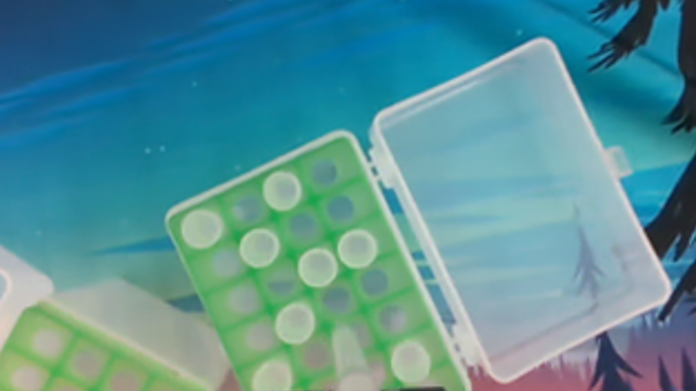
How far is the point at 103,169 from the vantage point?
21.71 inches

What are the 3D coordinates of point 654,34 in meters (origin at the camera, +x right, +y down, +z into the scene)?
(0.168, -0.088, 0.542)

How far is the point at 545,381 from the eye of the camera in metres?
0.552

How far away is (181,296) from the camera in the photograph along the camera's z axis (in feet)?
1.813

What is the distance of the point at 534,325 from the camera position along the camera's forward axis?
0.549m

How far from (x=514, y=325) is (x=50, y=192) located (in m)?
0.263

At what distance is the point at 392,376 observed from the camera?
41.4cm

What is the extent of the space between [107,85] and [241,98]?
2.88 inches

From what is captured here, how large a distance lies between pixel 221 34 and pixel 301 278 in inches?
7.44

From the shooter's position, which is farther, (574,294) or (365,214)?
(574,294)

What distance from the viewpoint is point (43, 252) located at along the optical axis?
0.554 metres

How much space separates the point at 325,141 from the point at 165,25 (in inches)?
6.96

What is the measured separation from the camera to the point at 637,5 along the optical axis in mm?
542

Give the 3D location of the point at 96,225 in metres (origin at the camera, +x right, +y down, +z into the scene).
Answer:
(-0.137, 0.016, 0.552)

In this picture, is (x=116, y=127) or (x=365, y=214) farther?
(x=116, y=127)

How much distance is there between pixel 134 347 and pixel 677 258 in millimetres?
296

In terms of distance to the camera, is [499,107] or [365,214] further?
[499,107]

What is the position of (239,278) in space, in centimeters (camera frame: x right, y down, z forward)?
(-4.5, 3.4, 41.6)

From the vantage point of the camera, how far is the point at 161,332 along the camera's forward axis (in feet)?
1.816

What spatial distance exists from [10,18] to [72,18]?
34mm

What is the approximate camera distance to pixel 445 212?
1.798ft
